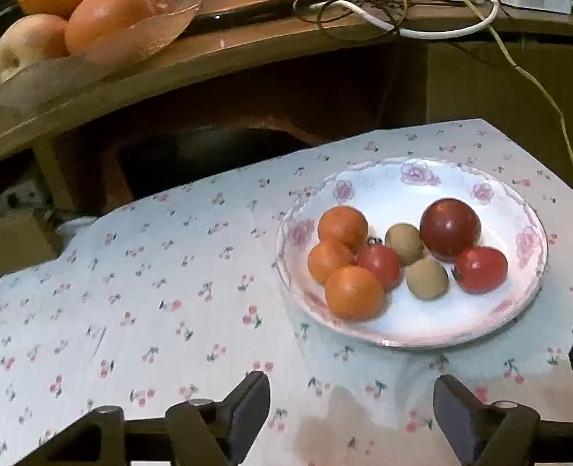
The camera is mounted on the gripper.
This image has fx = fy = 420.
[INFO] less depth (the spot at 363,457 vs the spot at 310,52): The spot at 363,457.
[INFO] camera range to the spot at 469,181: 30.7 centimetres.
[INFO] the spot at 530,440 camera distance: 6.8 centimetres.
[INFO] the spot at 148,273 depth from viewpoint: 33.5 centimetres.
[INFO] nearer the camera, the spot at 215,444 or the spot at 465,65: The spot at 215,444.
